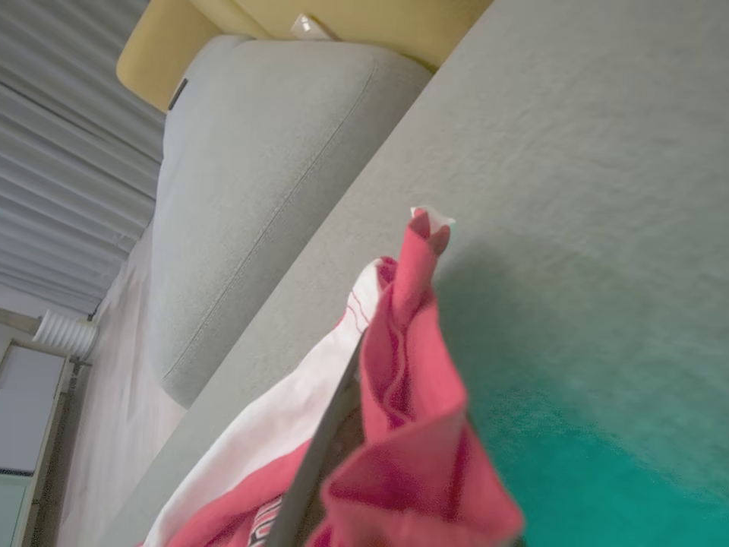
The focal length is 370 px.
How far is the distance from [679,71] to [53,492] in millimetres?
3057

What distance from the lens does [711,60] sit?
115mm

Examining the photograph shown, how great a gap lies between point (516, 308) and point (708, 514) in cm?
7.1

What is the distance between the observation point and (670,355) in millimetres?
87

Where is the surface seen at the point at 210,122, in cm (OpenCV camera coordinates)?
(-30.9, -30.3, 80.3)

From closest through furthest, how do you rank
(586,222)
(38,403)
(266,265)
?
(586,222) < (266,265) < (38,403)

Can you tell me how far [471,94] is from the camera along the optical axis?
0.686 feet

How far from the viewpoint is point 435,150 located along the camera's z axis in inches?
8.14

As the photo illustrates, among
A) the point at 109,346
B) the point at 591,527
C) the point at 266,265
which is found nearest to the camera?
the point at 591,527

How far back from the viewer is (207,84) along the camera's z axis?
1184mm

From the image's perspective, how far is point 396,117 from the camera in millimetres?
444

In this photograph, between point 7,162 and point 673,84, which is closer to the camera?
point 673,84

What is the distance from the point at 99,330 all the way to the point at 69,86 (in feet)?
5.842

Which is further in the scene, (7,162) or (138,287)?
(7,162)

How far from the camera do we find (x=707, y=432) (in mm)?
75

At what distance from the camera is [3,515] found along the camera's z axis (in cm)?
165.7

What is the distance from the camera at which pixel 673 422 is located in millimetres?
80

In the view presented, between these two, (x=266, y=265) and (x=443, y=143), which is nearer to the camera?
(x=443, y=143)

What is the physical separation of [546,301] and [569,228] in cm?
2.7

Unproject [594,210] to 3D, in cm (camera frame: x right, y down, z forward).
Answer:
(7.6, -2.1, 12.0)

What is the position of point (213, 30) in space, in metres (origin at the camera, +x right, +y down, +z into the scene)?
(-0.837, -1.350, 2.221)

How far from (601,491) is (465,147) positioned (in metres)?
0.156

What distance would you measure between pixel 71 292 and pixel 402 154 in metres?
4.130
